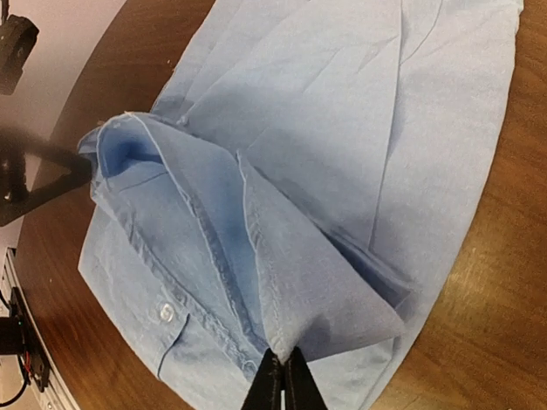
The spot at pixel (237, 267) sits 5.7 inches from the camera.
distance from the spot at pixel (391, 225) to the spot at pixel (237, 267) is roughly 3.2 inches
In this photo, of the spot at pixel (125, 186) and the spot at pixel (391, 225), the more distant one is the spot at pixel (125, 186).
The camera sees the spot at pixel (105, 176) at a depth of 7.1 inches.
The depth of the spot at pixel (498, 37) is 5.1 inches.
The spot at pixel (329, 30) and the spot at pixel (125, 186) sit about 7.0 inches from each other.
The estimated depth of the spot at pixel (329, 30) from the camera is 7.0 inches.
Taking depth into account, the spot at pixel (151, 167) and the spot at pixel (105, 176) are 1.4 inches apart.
